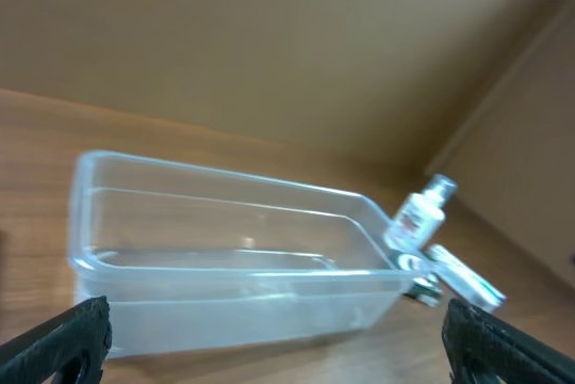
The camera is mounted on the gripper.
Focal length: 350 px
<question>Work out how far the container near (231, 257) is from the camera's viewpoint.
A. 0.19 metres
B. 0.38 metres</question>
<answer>B</answer>
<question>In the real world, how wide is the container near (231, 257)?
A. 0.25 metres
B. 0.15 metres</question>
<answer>B</answer>
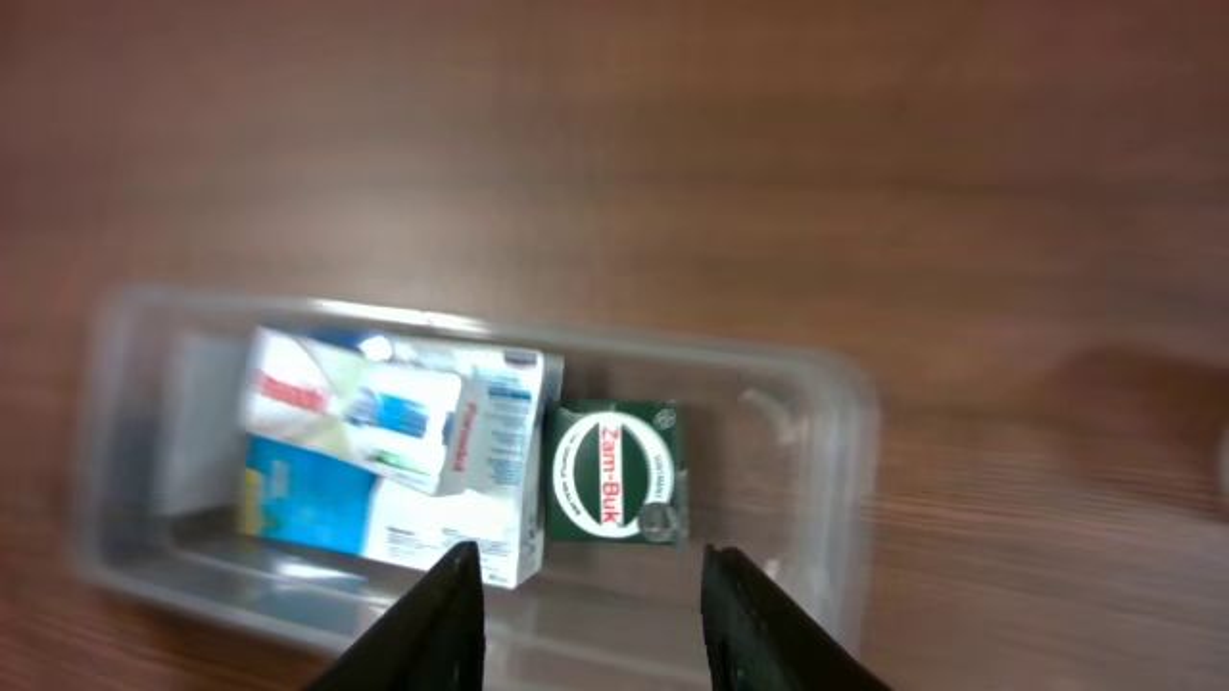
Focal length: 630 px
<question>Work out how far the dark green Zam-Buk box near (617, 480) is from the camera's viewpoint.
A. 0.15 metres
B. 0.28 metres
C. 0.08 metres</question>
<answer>B</answer>
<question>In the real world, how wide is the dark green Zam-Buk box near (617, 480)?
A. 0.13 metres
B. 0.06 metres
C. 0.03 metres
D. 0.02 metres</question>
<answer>B</answer>
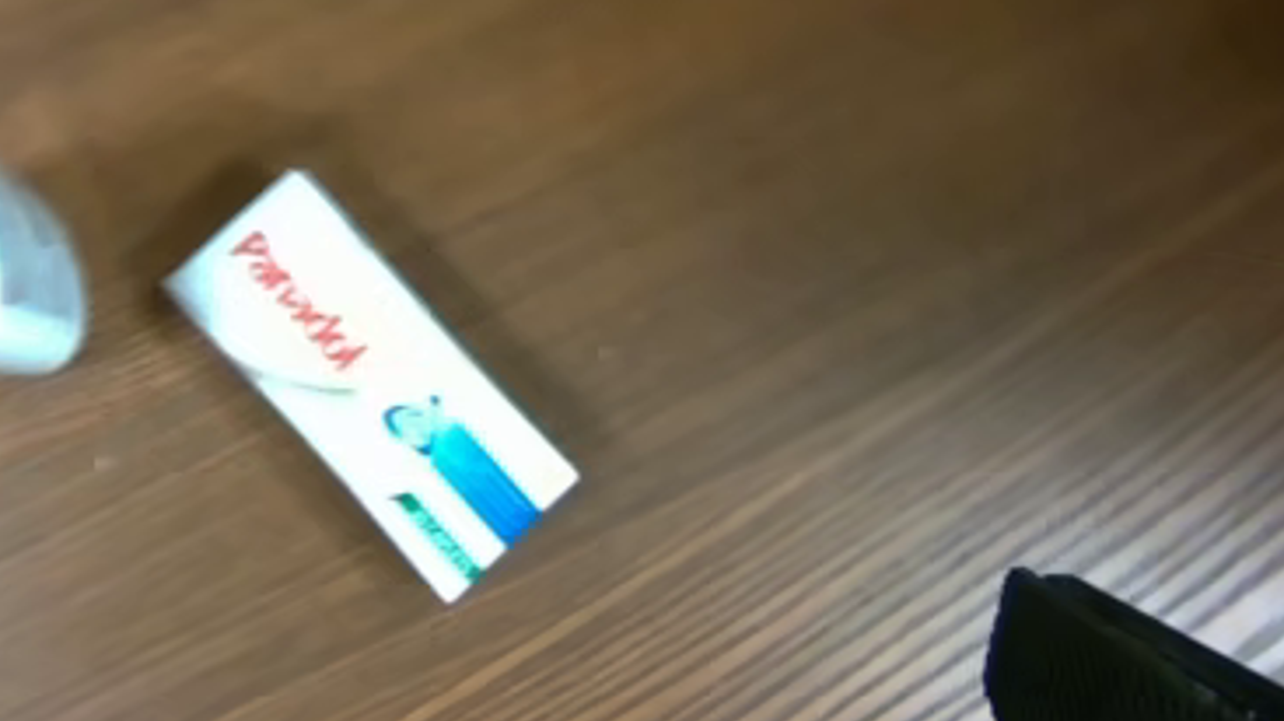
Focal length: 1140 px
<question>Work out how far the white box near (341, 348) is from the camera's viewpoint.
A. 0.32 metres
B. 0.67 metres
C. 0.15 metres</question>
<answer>A</answer>
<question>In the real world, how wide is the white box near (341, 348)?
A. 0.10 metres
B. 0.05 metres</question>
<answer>B</answer>
